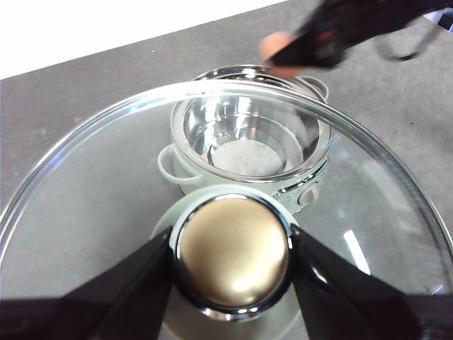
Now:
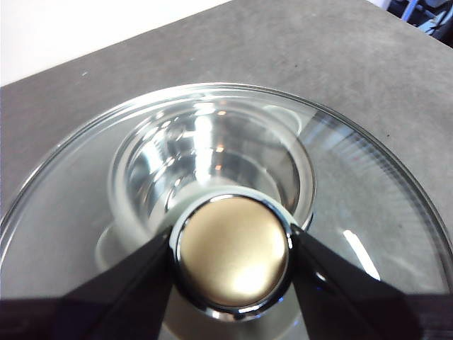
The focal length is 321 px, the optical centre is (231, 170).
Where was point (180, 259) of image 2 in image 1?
moved
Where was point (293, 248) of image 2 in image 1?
on the gripper
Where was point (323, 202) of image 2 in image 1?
[342, 169]
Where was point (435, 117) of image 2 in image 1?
out of view
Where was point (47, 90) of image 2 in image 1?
[122, 61]
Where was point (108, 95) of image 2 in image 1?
[170, 69]
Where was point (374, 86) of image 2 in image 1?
[405, 81]
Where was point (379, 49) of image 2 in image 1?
[415, 51]
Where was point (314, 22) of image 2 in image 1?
hidden
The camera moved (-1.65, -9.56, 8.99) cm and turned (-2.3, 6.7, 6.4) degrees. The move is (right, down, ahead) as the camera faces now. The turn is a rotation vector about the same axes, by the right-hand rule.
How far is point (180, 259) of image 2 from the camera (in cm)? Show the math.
In image 1: it moved, so can't triangulate
Depth ≈ 10.5 cm
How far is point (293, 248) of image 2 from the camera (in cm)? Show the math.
In image 1: it moves with the camera, so can't triangulate
Depth ≈ 11.4 cm
